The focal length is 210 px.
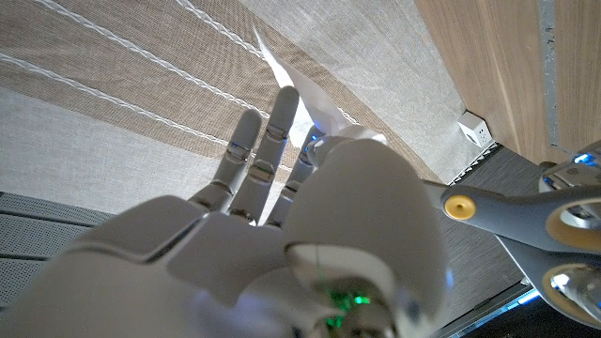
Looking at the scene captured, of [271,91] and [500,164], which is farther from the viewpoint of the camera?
[500,164]

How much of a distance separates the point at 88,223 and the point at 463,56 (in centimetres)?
133.8

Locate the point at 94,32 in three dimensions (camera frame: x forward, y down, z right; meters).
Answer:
(0.300, -0.191, -0.302)

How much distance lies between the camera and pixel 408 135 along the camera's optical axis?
680 mm

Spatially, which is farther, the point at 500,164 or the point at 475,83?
the point at 500,164

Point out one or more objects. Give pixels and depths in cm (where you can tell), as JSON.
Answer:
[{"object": "scissors", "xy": [526, 225]}, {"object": "white tissue", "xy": [300, 89]}, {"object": "striped curtain", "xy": [122, 84], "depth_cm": 34.4}]

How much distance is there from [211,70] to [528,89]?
62.9cm

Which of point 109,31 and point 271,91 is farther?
point 271,91

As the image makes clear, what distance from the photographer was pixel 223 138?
0.453 meters

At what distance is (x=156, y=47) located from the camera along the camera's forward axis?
33.0cm

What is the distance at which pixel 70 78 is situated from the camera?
0.320 m

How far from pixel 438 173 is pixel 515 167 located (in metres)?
0.299

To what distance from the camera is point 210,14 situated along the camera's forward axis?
331 mm

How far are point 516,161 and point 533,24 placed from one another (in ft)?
2.333

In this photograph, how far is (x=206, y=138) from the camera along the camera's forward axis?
17.27 inches

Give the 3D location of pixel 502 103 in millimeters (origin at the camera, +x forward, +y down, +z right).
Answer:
(534, -171, 508)

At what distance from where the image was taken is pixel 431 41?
0.530 m

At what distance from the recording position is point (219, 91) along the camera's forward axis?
1.304 ft
